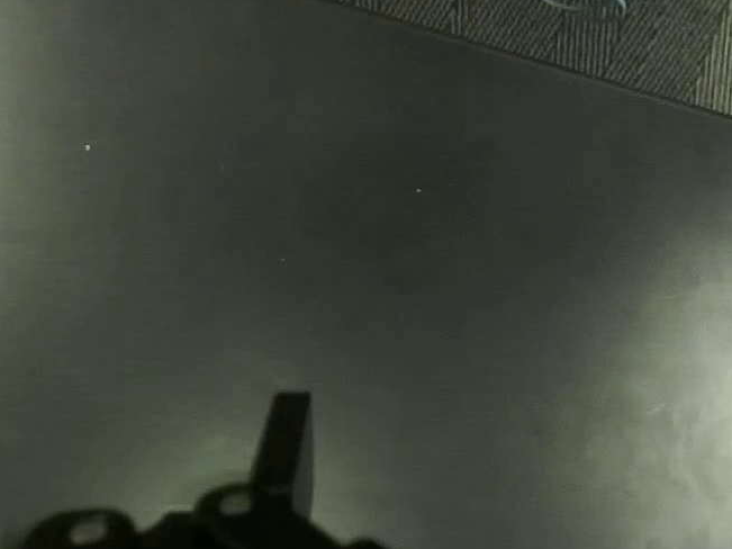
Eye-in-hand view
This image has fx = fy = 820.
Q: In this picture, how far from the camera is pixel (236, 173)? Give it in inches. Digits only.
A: 15.1
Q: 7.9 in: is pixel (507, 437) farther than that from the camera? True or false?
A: true
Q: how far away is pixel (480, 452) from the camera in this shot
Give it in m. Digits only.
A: 0.411
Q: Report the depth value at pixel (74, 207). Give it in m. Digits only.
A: 0.391
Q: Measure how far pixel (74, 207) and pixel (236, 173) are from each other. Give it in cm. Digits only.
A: 7.9
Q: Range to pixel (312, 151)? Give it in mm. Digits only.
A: 379
